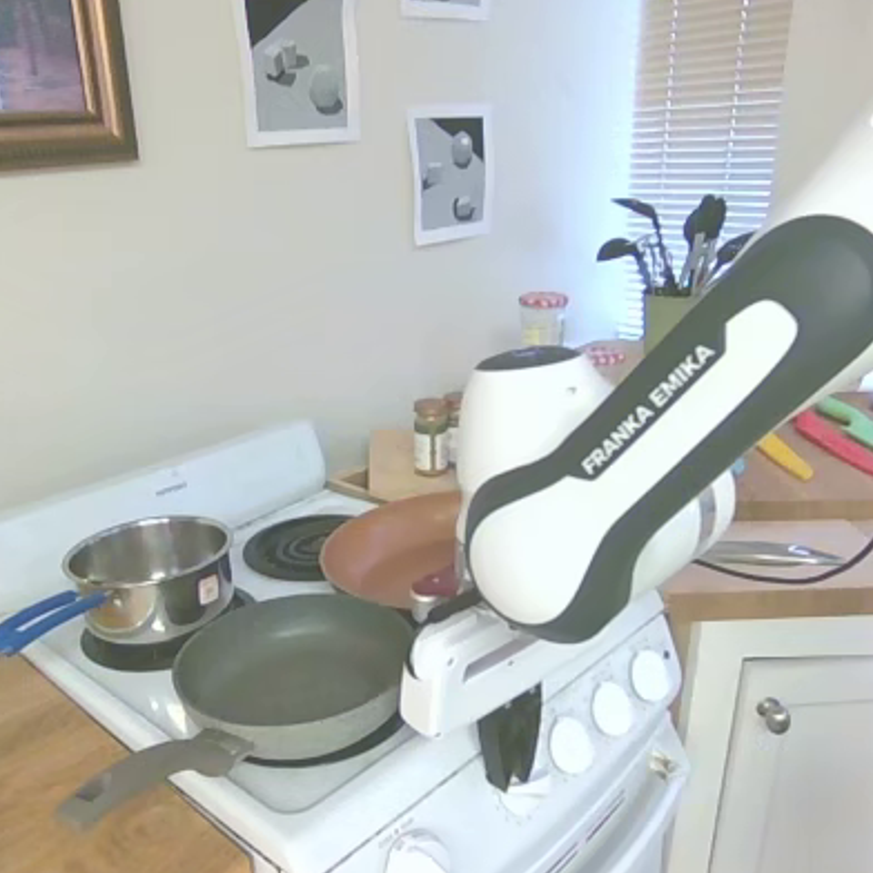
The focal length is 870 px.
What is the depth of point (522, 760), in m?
0.687
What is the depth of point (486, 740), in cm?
67.9
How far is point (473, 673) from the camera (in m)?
0.603
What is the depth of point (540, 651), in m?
0.644
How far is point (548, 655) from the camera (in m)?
0.653
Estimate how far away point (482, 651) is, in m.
0.600
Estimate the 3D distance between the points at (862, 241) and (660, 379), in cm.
9.1
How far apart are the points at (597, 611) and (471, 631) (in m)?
0.155
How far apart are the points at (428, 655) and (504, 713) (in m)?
0.109
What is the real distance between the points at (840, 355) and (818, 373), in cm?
1.0
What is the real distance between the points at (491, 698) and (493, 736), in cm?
6.1
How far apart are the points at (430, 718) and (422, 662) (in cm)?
3.9
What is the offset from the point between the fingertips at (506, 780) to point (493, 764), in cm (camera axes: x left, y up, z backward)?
1.3, 1.7, 1.4
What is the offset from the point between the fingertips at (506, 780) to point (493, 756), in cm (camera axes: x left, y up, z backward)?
1.5, 2.6, 2.0
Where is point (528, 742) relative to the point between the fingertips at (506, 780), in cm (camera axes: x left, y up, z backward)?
-1.4, 3.5, 1.7
